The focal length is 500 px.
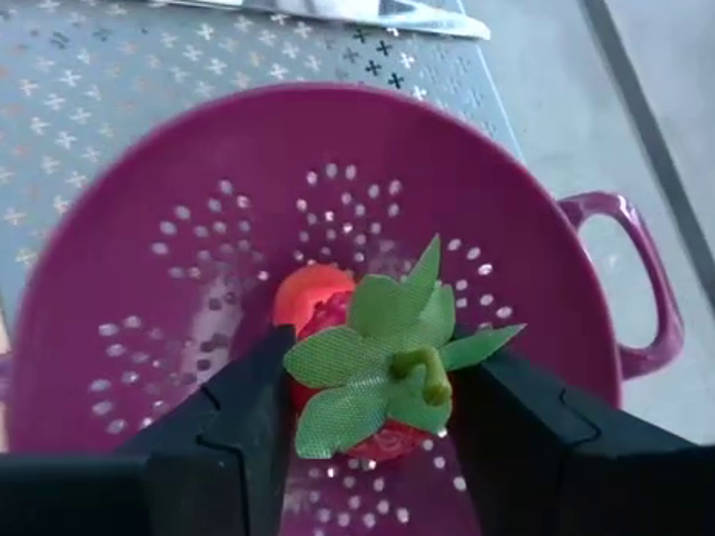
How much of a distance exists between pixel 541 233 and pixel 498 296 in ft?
0.087

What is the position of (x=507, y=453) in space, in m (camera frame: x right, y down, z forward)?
(0.022, 0.027, 0.075)

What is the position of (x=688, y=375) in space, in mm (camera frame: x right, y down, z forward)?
(880, 286, 1382)

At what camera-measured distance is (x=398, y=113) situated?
14.0cm

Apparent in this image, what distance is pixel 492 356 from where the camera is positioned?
88 millimetres

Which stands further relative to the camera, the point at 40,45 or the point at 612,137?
the point at 612,137

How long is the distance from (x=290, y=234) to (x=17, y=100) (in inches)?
4.65

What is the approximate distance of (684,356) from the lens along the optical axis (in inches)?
54.77

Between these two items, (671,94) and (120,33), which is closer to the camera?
(120,33)

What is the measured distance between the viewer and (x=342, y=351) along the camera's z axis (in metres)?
0.087

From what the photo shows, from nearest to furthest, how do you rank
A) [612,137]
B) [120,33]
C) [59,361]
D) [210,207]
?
[59,361]
[210,207]
[120,33]
[612,137]

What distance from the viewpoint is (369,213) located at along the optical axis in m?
0.163

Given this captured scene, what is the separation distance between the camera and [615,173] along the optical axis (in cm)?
144.8

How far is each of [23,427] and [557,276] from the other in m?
0.142

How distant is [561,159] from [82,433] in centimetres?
148.6

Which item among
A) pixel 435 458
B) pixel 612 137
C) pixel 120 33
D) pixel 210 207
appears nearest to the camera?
pixel 210 207

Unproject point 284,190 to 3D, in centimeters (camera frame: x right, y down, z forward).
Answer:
(-2.3, -2.4, 15.3)

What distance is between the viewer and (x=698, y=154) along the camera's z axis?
1522mm

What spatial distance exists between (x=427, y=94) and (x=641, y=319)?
1372mm

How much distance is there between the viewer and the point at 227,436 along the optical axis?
0.060m

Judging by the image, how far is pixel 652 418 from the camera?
133.6cm

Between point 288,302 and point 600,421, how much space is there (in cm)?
10.0

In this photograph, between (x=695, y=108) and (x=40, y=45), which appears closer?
(x=40, y=45)
